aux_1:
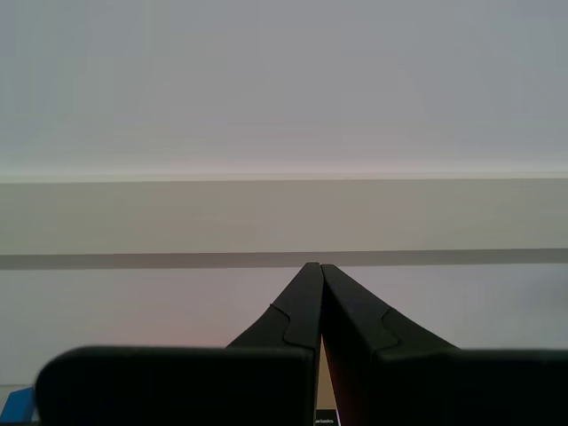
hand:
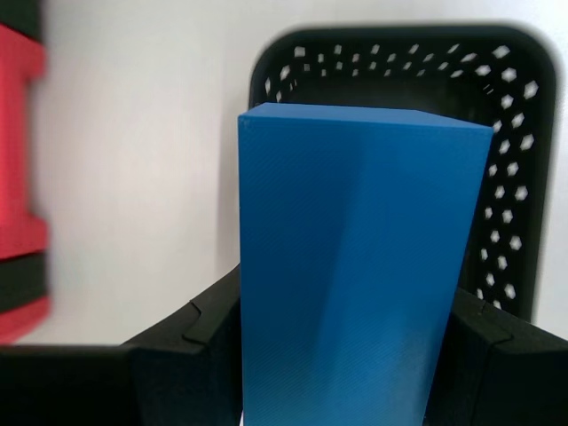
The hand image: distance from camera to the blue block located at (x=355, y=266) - 64 millimetres
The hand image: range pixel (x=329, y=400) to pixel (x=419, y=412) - 20 millimetres
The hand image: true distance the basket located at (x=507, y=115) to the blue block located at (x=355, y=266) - 212 millimetres
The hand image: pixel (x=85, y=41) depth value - 307 millimetres
